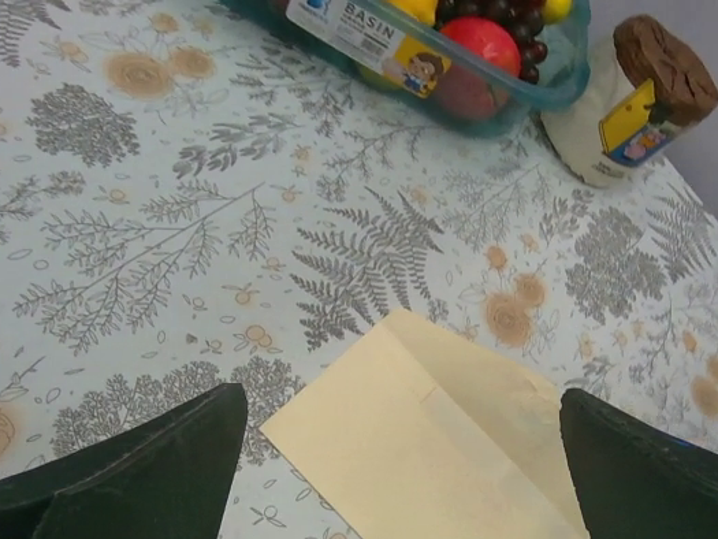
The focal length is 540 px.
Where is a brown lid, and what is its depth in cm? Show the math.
Position in the image: (653, 54)
Opposite edges: (619, 26), (710, 113)
Apparent span = √((710 - 619)² + (113 - 26)²) = 126 px
Physical span ≈ 11.0 cm
Depth = focal length × physical span / apparent span = 540 × 11.0 / 126 = 47.1 cm
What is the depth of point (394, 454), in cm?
33.3
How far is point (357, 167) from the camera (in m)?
0.415
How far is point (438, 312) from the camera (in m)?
0.394
